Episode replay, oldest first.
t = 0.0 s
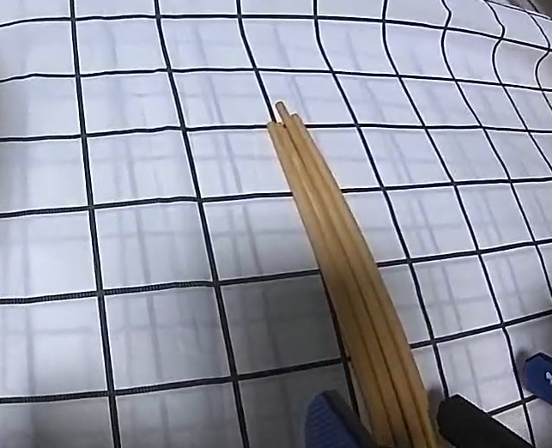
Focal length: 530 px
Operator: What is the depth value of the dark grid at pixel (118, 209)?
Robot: around 21.3 cm
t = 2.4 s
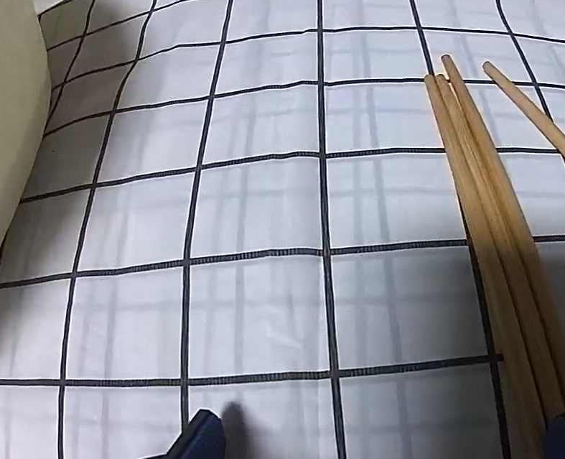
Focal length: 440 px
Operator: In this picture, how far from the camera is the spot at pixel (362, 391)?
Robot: around 11.8 cm
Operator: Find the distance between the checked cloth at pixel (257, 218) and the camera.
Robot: around 15.1 cm
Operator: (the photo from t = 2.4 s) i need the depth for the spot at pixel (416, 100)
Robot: around 16.7 cm
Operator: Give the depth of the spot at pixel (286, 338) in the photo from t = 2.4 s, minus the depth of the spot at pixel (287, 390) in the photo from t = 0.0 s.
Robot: -6.9 cm
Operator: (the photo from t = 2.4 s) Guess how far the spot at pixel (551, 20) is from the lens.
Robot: around 18.8 cm
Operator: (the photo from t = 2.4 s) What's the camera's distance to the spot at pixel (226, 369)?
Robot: around 12.7 cm
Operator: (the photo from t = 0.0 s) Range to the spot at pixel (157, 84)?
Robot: around 25.4 cm
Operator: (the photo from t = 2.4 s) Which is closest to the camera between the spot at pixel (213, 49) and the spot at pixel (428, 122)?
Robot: the spot at pixel (428, 122)
